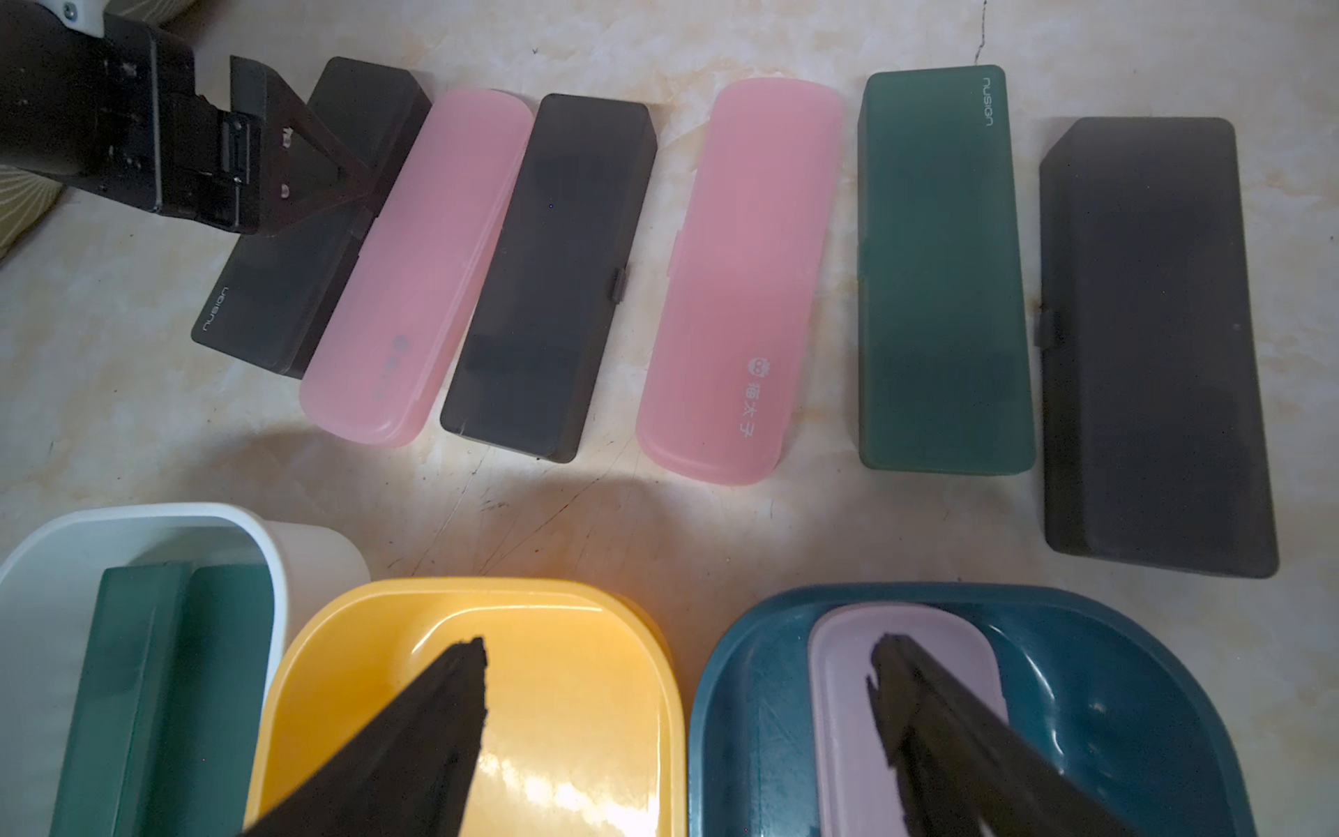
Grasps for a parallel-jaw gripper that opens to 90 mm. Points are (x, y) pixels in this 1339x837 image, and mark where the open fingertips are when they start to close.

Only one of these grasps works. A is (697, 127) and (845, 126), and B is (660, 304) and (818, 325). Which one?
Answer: B

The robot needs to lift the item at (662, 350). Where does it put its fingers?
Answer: [[662, 287], [818, 317]]

